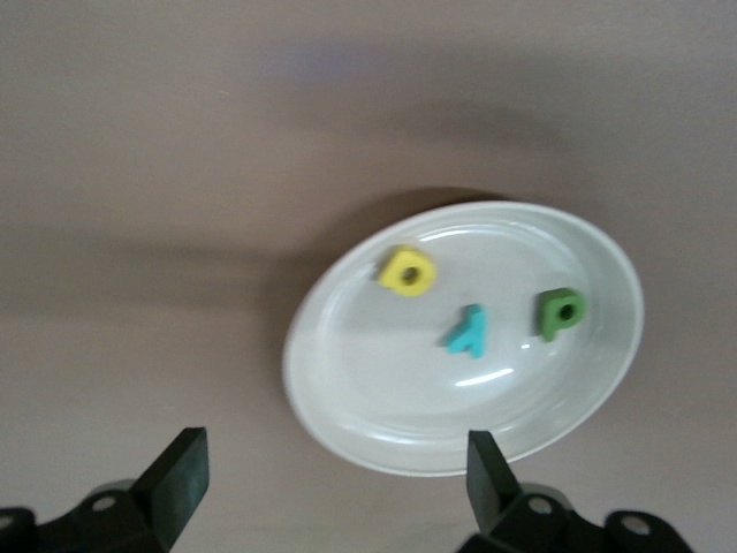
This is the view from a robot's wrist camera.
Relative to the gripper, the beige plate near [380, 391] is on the right.
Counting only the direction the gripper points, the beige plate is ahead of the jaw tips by 11cm.
